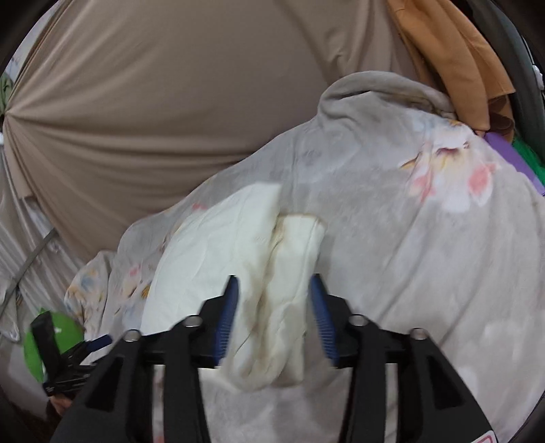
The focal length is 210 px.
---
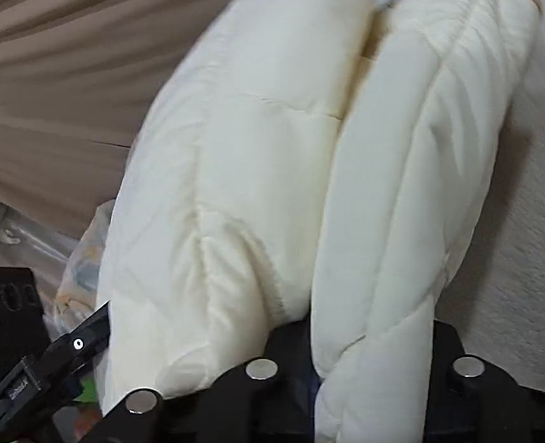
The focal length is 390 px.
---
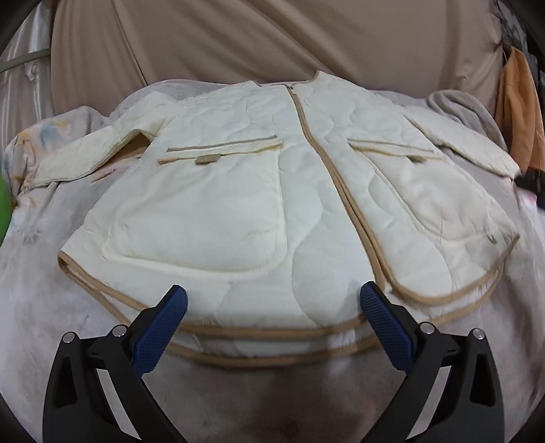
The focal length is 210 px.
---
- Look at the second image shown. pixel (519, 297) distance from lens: 118 millimetres.
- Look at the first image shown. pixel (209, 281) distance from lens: 195 millimetres.
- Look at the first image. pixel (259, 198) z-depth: 262 millimetres.
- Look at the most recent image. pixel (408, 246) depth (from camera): 131 millimetres.
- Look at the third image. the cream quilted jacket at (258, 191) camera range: 173 millimetres.
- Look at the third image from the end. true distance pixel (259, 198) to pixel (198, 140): 449 millimetres.
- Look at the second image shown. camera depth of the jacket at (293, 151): 97 millimetres.
